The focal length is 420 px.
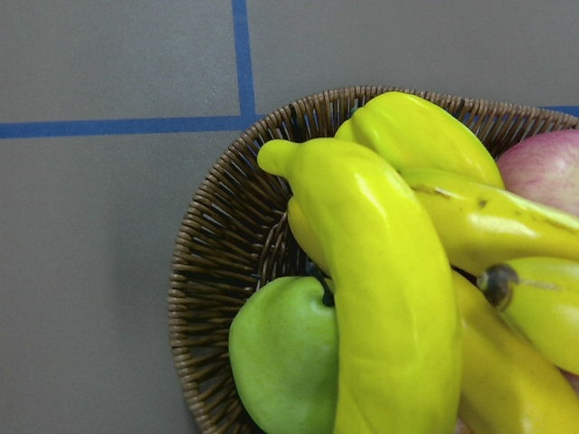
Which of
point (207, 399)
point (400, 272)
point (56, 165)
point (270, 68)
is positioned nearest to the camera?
point (400, 272)

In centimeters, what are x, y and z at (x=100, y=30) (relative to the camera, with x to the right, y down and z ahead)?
(-11.4, -11.2, 25.2)

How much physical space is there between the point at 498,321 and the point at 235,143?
0.489 feet

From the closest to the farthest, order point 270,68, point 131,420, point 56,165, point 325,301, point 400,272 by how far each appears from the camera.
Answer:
1. point 400,272
2. point 325,301
3. point 131,420
4. point 56,165
5. point 270,68

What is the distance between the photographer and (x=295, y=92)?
10.38 inches

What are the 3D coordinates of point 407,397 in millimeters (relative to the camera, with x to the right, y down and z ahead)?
(32, 49, 113)

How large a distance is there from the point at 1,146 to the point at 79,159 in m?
0.041

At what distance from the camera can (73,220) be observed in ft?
0.744

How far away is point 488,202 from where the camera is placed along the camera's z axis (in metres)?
0.140

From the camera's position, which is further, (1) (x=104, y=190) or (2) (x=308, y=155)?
(1) (x=104, y=190)

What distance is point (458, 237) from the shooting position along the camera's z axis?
0.465ft

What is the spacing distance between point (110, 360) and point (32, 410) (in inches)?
1.67

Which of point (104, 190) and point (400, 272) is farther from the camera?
point (104, 190)

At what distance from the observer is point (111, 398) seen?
211 mm

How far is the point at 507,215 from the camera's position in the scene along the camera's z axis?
137mm

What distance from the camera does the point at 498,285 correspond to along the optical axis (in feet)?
0.389

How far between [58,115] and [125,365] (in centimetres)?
14.4

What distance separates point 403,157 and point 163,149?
0.139 m

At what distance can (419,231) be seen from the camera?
11.9cm

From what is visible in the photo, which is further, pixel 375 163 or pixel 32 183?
pixel 32 183

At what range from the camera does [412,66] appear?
0.283 metres

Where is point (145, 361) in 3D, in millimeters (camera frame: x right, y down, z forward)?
(-75, 76, 217)

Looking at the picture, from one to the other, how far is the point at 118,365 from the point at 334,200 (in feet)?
0.525
